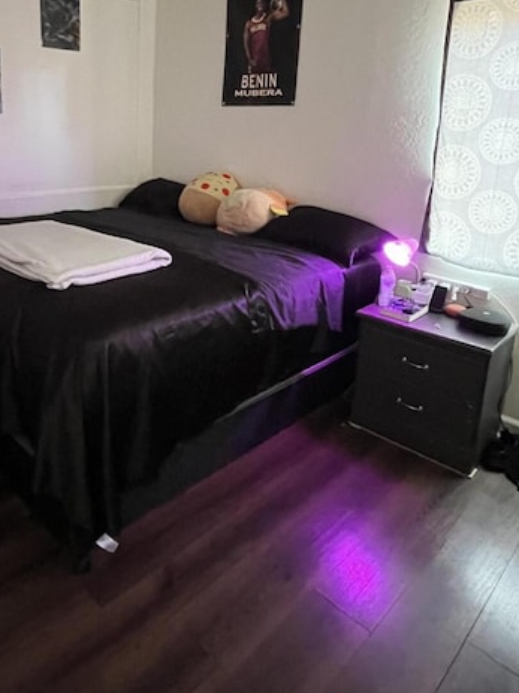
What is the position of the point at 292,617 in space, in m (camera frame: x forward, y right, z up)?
(1.67, 0.07, -0.73)

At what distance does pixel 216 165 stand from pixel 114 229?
3.42 feet

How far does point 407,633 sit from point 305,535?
393 mm

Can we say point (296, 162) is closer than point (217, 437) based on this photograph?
No

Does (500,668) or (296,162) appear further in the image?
(296,162)

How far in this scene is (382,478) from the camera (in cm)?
230

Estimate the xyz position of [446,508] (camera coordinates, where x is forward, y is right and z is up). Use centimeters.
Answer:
(220, 67, -56)

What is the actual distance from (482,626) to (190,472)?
97cm

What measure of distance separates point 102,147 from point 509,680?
11.1ft

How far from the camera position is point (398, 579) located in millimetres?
1860

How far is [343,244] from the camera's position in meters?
2.58

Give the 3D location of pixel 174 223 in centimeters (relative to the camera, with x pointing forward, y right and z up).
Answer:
(304, -54, 78)

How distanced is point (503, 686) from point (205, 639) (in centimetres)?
76

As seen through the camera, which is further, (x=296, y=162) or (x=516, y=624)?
(x=296, y=162)

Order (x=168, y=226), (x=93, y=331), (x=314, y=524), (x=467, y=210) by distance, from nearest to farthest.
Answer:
1. (x=93, y=331)
2. (x=314, y=524)
3. (x=467, y=210)
4. (x=168, y=226)

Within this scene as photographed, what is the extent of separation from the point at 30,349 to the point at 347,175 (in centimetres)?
200

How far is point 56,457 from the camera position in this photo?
1.53m

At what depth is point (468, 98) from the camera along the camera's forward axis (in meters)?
2.26

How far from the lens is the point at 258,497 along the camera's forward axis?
2086 millimetres

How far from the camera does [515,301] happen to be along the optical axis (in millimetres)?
2506

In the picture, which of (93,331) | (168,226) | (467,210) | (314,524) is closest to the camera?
(93,331)

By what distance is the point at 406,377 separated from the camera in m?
2.40

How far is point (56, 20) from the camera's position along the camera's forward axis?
2.76m
